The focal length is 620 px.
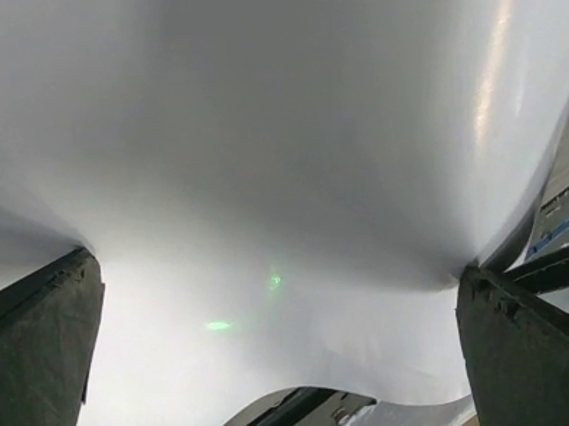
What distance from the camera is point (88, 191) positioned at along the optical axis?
144 millimetres

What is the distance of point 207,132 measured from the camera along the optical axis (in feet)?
0.50

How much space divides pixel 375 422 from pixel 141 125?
1.375ft

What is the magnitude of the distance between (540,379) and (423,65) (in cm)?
7.9

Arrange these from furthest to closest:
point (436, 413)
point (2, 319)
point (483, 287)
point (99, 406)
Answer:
point (436, 413)
point (99, 406)
point (483, 287)
point (2, 319)

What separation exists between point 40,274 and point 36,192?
19 millimetres

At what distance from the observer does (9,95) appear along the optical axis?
0.380 ft

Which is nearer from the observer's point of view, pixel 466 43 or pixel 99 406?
pixel 466 43

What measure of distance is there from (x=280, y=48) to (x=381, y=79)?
26mm

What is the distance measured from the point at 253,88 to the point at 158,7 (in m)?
0.03

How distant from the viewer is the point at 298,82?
152 mm

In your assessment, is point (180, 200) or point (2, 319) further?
point (180, 200)

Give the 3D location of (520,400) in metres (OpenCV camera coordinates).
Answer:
(0.041, 0.033, 0.108)

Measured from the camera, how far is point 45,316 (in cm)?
11.4

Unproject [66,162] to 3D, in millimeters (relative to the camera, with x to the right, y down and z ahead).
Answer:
(-47, -11, 135)

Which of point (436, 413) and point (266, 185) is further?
point (436, 413)

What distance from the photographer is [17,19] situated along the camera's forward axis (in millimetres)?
108

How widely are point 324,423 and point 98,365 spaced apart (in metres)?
0.21

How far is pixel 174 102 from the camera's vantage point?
0.464 ft

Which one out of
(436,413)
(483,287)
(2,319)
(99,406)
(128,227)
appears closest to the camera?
(2,319)

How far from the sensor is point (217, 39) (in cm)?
13.7

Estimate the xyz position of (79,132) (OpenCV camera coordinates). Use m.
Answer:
(-0.043, -0.017, 0.132)

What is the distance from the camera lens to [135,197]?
15.4cm
